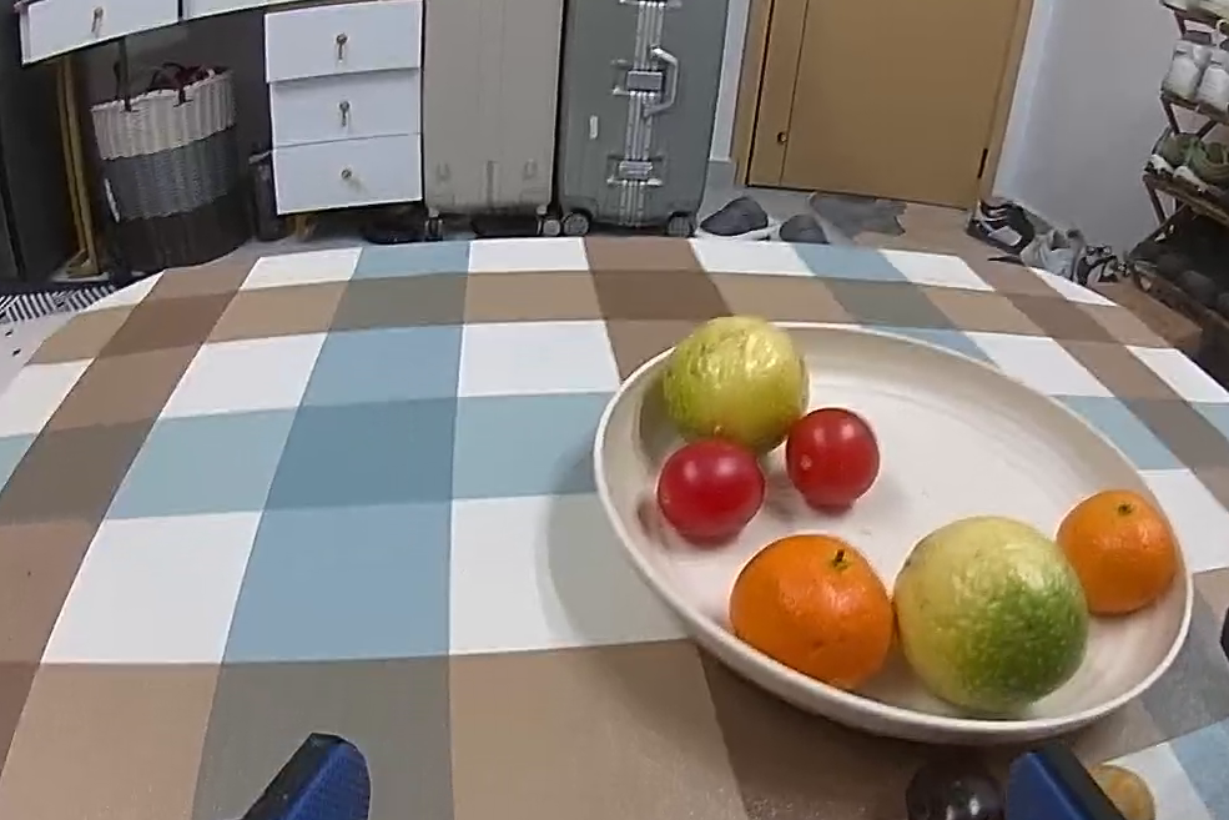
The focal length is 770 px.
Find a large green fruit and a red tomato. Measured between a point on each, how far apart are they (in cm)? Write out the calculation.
Large green fruit: at (988, 602), depth ≈ 18.7 cm
Red tomato: at (710, 484), depth ≈ 24.5 cm
Gap across the image ≈ 7.8 cm
Depth gap = 24.5 - 18.7 = 5.8 cm
Distance = √(gap across the image² + depth gap²) = √(7.8² + 5.8²) = 9.7 cm
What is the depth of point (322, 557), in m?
0.240
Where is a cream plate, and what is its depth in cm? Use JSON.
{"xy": [967, 438], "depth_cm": 31.4}
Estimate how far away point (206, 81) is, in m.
1.346
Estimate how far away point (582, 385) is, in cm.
33.8
